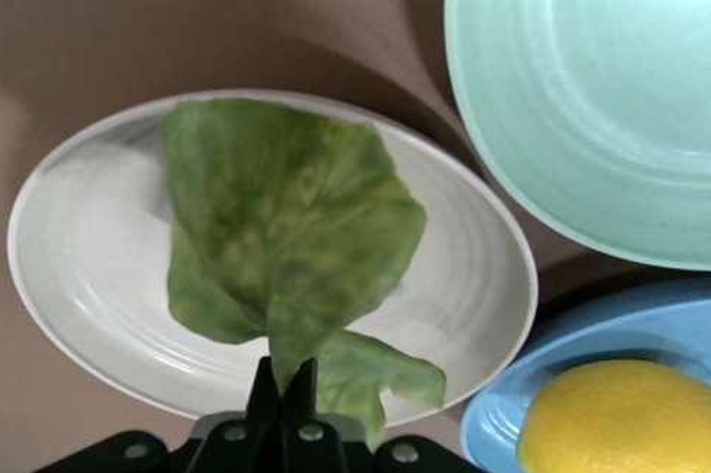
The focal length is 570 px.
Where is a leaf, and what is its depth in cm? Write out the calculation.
Position in the image: (300, 222)
Endpoints: (291, 108), (301, 362)
Size in the image = √((301 - 291)² + (362 - 108)²) = 254 px
Physical size ≈ 7.0 cm
Distance = focal length · physical size / size in the image = 570 · 7.0 / 254 = 15.7 cm
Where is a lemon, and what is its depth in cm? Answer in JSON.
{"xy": [625, 438], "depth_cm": 22.2}
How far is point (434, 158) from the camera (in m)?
0.167
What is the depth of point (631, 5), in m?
0.148
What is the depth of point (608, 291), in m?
0.237
